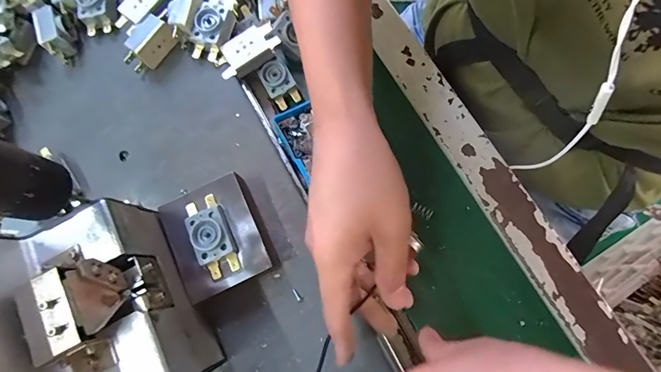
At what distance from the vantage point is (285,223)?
0.31 metres

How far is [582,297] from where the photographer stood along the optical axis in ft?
0.99

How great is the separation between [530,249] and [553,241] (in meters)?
0.02

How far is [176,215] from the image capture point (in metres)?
0.29

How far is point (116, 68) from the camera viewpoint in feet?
1.17

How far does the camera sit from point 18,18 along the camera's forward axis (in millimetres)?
354

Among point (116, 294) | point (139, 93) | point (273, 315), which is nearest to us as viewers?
point (116, 294)

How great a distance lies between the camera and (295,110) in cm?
33.9

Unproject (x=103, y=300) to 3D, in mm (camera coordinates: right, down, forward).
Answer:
(-131, 66, 221)

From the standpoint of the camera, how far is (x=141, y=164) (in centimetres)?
33.4

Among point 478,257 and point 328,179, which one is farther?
point 478,257

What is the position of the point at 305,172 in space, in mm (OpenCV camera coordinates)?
(-21, -11, 327)

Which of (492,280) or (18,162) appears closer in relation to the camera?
(18,162)

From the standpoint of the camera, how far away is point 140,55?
33.1cm

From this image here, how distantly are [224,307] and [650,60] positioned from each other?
12.59 inches

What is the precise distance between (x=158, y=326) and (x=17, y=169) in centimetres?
11.4

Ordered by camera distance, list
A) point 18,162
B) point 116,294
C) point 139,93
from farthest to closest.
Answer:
1. point 139,93
2. point 116,294
3. point 18,162

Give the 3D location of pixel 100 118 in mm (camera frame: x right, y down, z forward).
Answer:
(-209, -61, 348)

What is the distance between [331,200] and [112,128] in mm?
242

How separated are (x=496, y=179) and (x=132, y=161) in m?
0.32

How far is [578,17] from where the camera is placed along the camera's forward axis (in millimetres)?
250

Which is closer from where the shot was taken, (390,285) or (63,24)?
(390,285)

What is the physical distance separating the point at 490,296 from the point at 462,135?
0.459ft
